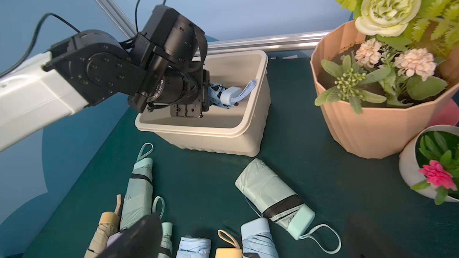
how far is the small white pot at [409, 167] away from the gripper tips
About 12.7 in straight-line.

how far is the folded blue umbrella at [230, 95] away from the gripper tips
About 12.4 in straight-line.

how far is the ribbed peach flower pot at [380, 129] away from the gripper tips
About 10.4 in straight-line.

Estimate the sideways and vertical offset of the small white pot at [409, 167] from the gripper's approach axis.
In gripper coordinates, pointing the fingers straight at the small white pot at [409, 167] calls for a shift of 9.6 in right and 4.4 in down.

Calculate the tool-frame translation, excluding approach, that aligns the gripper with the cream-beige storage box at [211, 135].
The sideways and vertical offset from the gripper's axis to the cream-beige storage box at [211, 135] is 3.0 in left and 4.5 in down.

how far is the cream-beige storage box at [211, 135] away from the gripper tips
About 11.8 in straight-line.

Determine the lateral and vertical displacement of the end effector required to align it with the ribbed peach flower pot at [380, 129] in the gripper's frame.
It's 7.2 in right and 2.1 in down in the gripper's frame.

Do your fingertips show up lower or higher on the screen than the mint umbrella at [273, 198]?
The fingertips are lower in the photo.

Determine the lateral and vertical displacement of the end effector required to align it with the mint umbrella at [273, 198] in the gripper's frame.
Aligning the claw with the mint umbrella at [273, 198] in the tool frame takes 1.7 in right and 8.4 in down.

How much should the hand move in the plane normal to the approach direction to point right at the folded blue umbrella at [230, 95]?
The in-plane displacement from the gripper axis to the folded blue umbrella at [230, 95] amounts to 1.6 in left and 2.1 in down.

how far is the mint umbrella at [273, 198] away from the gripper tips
About 12.0 in straight-line.

